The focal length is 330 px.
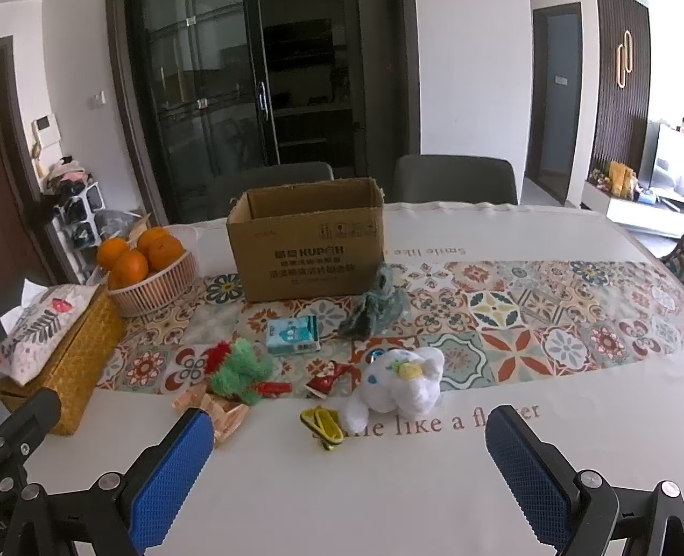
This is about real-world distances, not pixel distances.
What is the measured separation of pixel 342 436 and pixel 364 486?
5.9cm

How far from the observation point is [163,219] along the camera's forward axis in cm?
182.7

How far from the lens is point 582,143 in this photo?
223.7cm

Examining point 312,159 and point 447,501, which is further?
point 312,159

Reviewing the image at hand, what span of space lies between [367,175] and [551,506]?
194.4 centimetres

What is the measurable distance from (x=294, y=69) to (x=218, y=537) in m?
3.585

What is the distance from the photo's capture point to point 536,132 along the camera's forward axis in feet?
10.831

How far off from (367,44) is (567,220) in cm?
135.7

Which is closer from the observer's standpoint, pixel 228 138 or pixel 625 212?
pixel 228 138

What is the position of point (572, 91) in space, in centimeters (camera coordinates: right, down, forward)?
(239.0, -207.0, 246.3)

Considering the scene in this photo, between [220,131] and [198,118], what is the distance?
0.156 meters

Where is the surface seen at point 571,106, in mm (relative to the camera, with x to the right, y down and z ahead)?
(2407, -1929, 2575)

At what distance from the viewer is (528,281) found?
21.45 inches

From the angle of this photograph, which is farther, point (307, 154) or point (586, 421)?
point (307, 154)

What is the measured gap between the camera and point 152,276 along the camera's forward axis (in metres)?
0.542

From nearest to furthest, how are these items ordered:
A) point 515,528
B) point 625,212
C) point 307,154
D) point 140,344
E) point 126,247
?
point 515,528 < point 140,344 < point 126,247 < point 625,212 < point 307,154

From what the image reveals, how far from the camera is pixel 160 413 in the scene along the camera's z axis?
37.3 cm

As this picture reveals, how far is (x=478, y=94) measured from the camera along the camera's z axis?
53.93 inches

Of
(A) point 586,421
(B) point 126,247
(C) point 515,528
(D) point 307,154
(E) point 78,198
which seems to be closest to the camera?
(C) point 515,528

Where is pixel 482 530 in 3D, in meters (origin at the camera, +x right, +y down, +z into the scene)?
(0.136, 0.238, 0.227)

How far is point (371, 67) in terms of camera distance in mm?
1514

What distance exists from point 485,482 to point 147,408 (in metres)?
0.438

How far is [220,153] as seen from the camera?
5.496 feet
